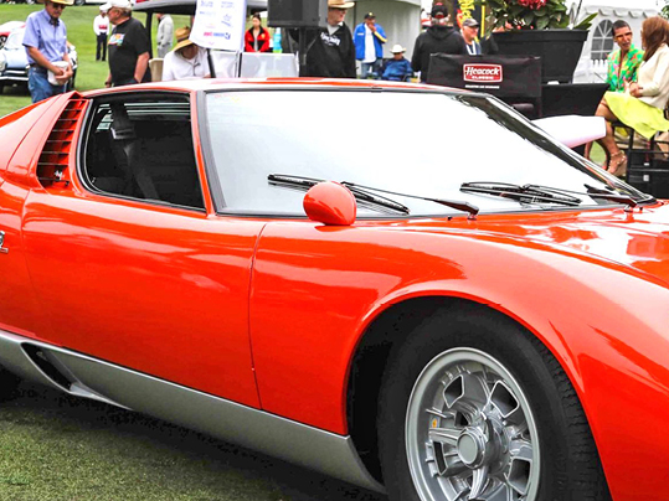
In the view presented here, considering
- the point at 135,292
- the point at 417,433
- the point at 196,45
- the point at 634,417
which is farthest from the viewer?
the point at 196,45

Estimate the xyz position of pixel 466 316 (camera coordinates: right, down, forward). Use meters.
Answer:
(0.29, 0.15, 2.90)

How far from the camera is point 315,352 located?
320 cm

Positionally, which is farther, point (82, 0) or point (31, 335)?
point (82, 0)

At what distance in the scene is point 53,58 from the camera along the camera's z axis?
45.6 feet

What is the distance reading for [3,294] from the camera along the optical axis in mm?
4349

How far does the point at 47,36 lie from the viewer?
44.8 ft

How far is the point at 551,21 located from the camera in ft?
45.6

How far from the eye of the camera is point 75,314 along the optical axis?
4031mm

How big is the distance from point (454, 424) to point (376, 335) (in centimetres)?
29

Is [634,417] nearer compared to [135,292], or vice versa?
[634,417]

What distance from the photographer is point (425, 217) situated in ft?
11.1

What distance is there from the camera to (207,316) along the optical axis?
139 inches

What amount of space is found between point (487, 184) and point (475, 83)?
786 cm

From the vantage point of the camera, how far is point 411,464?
3.05m

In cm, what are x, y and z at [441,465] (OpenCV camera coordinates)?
(25, 50, 302)

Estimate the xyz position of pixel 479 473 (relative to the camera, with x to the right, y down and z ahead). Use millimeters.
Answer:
(325, 500, 2927)

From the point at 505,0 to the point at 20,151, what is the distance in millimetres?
9990

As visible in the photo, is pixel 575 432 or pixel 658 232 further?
pixel 658 232

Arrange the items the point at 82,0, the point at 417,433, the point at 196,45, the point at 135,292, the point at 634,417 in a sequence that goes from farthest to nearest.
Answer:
the point at 82,0
the point at 196,45
the point at 135,292
the point at 417,433
the point at 634,417

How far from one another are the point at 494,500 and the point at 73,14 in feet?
202

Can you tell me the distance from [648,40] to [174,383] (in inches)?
280

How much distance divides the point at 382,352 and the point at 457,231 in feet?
1.13
